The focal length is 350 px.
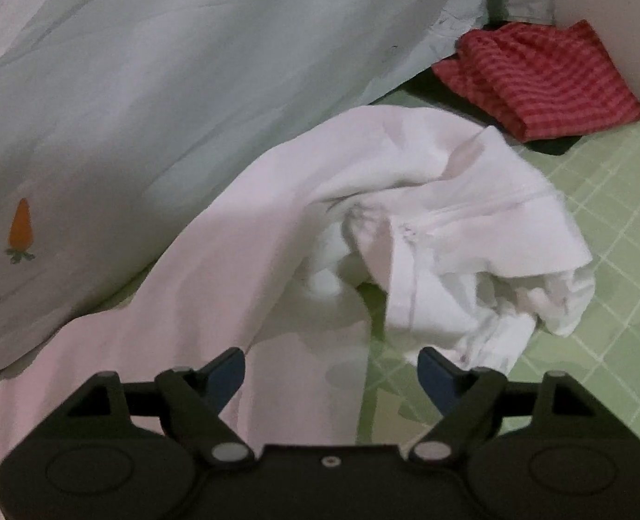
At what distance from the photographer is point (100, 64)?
0.218m

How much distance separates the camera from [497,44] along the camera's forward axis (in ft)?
1.142

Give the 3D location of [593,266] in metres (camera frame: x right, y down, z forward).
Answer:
(0.203, 0.004, 0.200)

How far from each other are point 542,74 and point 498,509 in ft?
1.487

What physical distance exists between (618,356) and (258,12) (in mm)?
397

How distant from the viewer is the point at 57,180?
0.253m

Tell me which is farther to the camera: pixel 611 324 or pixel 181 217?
pixel 181 217

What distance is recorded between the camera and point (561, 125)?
0.886ft

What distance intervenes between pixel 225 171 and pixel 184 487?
35.0cm

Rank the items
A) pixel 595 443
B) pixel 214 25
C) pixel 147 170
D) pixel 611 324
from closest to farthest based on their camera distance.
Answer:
pixel 595 443 → pixel 611 324 → pixel 214 25 → pixel 147 170

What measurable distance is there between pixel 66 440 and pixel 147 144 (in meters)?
0.302

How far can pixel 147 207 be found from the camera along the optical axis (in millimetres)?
328

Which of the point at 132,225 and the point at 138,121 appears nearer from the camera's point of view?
the point at 138,121

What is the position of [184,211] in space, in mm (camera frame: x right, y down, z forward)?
(-149, -54, 358)

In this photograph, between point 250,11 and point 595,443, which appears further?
point 250,11

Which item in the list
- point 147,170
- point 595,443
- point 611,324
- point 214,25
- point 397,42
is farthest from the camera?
point 397,42

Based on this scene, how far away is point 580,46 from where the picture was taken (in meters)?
0.305

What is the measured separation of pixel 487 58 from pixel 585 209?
225 millimetres

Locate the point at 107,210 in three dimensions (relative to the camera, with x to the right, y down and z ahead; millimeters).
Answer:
(-215, -51, 303)

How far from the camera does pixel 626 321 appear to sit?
0.165 meters

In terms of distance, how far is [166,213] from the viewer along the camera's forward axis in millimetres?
347

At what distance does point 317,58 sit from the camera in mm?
324

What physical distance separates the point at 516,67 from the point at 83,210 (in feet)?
1.666
